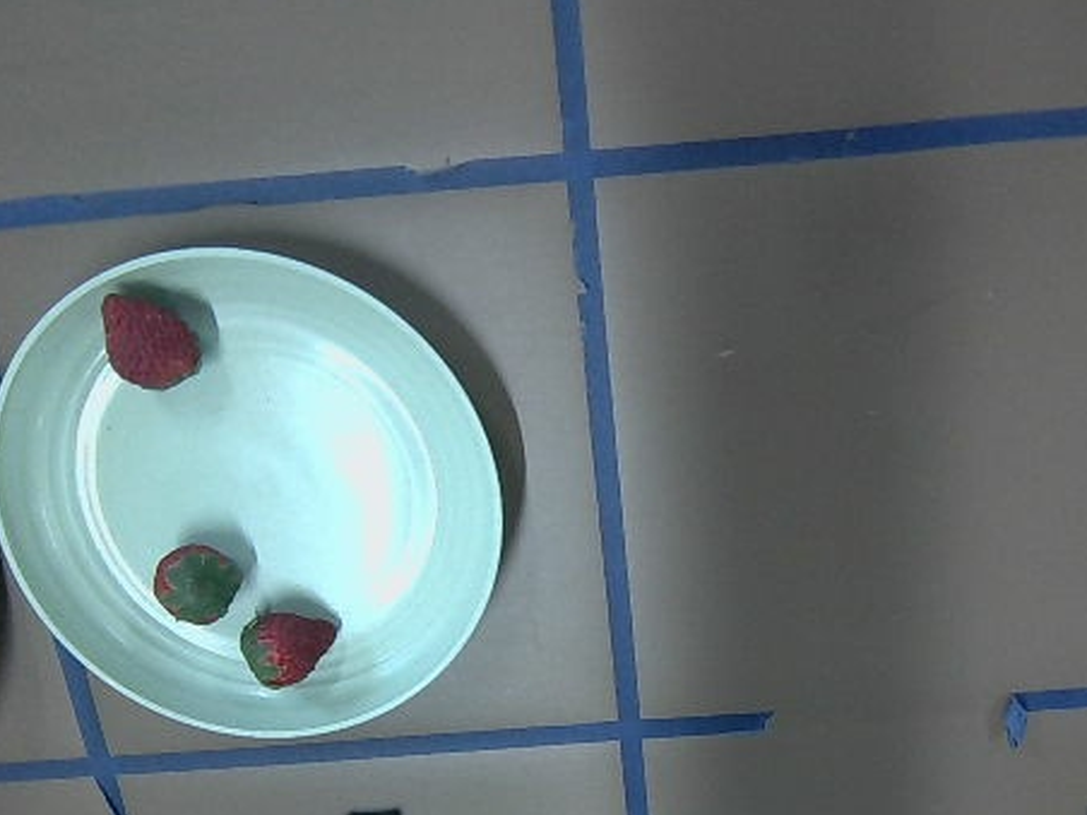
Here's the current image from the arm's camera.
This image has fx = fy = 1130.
Tell me if the plate would slide into a 30 cm opening without touching the sides.
Answer: yes
What's the depth of the plate in this frame? Answer in a sentence.
Answer: The depth is 44.7 cm.
